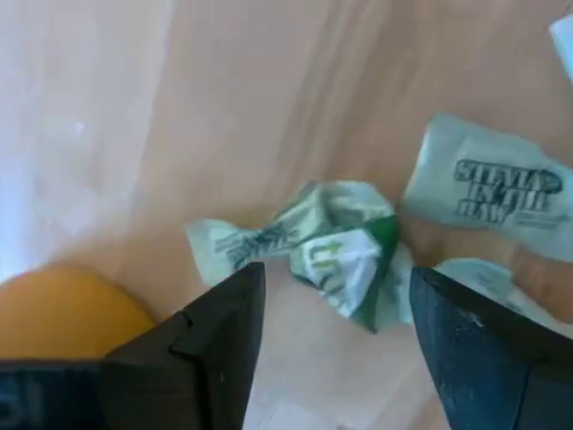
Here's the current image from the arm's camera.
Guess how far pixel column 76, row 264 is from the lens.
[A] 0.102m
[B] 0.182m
[B] 0.182m
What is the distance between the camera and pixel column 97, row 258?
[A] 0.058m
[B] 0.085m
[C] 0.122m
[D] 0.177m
[D] 0.177m
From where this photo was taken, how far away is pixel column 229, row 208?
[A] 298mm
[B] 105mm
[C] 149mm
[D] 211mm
[C] 149mm
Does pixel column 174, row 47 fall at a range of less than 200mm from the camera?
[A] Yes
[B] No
[A] Yes
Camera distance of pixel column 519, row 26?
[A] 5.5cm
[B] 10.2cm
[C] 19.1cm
[B] 10.2cm
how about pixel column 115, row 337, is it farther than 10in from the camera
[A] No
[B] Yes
[A] No
